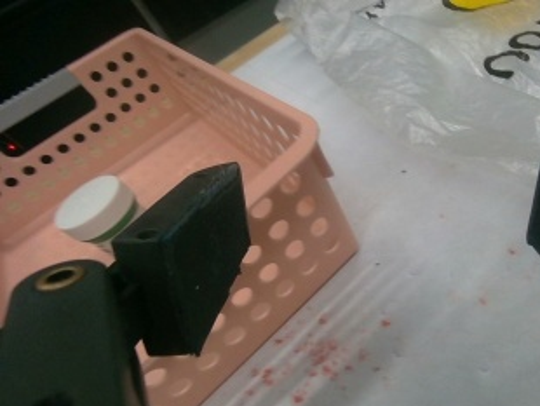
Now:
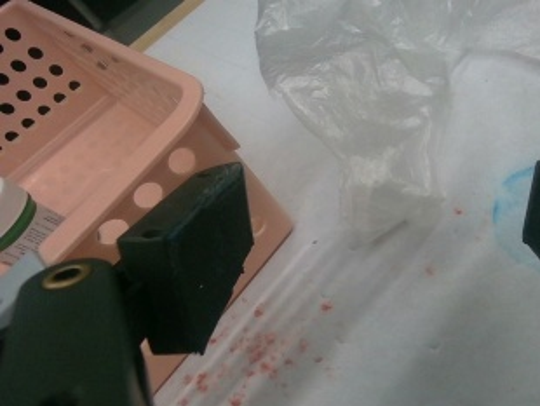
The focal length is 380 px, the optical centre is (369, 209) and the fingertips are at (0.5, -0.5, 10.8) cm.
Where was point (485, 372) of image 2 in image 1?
[531, 397]
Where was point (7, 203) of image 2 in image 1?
[117, 203]
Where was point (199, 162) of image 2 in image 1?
[301, 189]
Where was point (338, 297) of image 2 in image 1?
[397, 315]
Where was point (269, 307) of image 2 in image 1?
[332, 317]
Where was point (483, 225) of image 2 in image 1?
[535, 264]
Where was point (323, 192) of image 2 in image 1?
[387, 220]
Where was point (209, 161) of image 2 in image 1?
[309, 187]
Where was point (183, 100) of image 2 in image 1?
[302, 136]
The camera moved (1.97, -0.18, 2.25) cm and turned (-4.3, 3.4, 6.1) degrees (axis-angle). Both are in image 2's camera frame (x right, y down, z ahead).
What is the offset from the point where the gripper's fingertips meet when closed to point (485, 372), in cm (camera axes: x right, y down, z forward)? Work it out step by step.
In image 1: (531, 397)
Lens distortion: small
Without the rotation = (531, 397) rotated by (4.3, -3.4, -6.1) degrees = (517, 343)
Disparity in x = 517 - 485 = 32 px
Pixels from centre = 517 - 369 = 148 px
Depth = (focal length × move right - pixels from centre × move ahead) / disparity = (380 × 1.97 - 148 × 2.25) / 32 = (748.6 - 333) / 32 = 415.6 / 32 = 13.0 cm
Right of the camera = (x - centre x) × depth / focal length = (485 - 369) × 13.0 / 380 = 4.0 cm
Down from the camera = (y - centre y) × depth / focal length = (372 - 209) × 13.0 / 380 = 5.6 cm
From the fingertips = (right, down, depth) - fingertips = (4.0, 5.6, 13.0) - (0.5, -0.5, 10.8) = (3.5, 6.1, 2.2) cm
Between the fingers? no
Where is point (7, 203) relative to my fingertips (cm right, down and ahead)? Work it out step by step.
In image 1: (117, 203)
Lens distortion: small
Without the rotation = (117, 203) rotated by (4.3, -3.4, -6.1) degrees = (82, 203)
Disparity in x = 82 - 7 = 75 px
Pixels from centre = 82 - 369 = -287 px
Depth = (focal length × move right - pixels from centre × move ahead) / disparity = (380 × 1.97 - (-287) × 2.25) / 75 = (748.6 - (-645.75)) / 75 = 1394.35 / 75 = 18.6 cm
Right of the camera ≈ -17.9 cm
Down from the camera ≈ -0.3 cm
From the fingertips = (right, down, depth) - fingertips = (-17.9, -0.3, 18.6) - (0.5, -0.5, 10.8) = (-18.4, 0.2, 7.8) cm
Between the fingers? no
